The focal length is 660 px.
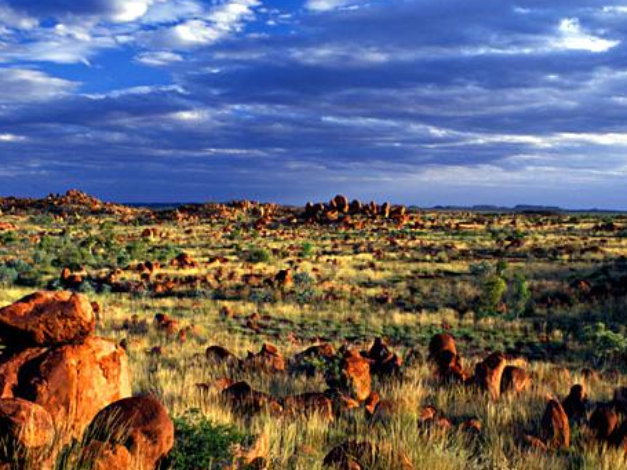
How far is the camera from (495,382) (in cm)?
990

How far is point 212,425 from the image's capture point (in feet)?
21.8

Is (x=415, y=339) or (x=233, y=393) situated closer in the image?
(x=233, y=393)

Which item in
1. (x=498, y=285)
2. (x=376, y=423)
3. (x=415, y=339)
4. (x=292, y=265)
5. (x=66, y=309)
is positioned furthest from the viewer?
(x=292, y=265)

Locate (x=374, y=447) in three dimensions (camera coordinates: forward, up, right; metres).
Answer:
(5.37, -1.72, 0.49)

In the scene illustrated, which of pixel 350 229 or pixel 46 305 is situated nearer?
pixel 46 305

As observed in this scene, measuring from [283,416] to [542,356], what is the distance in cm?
1015

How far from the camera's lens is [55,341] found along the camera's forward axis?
6.40 meters

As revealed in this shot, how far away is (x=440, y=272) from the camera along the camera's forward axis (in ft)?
100

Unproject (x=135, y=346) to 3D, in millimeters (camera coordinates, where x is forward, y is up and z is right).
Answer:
(14138, -2423, -3857)

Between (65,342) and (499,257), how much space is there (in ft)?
113

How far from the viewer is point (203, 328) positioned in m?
17.6

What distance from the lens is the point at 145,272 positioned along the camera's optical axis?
2884cm

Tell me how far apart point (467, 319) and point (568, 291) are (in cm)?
580

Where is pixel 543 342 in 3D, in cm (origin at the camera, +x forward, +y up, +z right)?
(1713, -273, 583)

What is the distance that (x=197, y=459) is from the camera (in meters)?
5.32

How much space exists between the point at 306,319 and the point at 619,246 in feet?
102

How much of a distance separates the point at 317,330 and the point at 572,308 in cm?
859

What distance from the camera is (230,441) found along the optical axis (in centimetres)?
568

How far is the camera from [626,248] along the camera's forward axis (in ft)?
136

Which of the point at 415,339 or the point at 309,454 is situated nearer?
the point at 309,454

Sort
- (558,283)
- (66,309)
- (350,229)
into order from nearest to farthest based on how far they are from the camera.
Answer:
(66,309), (558,283), (350,229)

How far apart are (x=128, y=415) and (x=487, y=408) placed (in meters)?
5.10
